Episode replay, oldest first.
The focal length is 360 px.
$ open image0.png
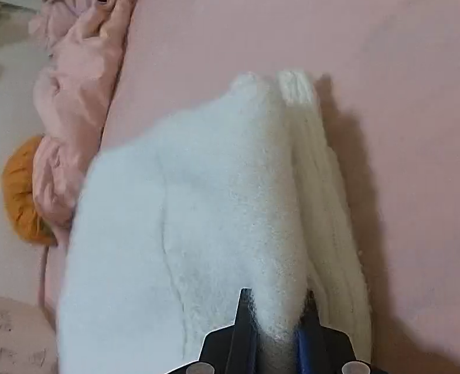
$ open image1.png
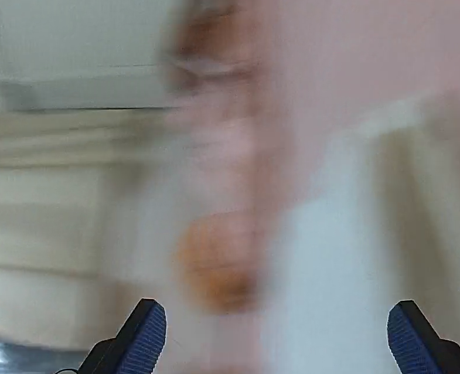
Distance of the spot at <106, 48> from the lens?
1661mm
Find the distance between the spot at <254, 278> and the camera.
910mm
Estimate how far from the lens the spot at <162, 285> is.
1450mm
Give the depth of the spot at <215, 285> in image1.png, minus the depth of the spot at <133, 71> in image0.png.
632mm
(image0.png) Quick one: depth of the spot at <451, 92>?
72mm
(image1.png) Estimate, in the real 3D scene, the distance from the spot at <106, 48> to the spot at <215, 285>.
1291mm
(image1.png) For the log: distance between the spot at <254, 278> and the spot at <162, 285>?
667mm
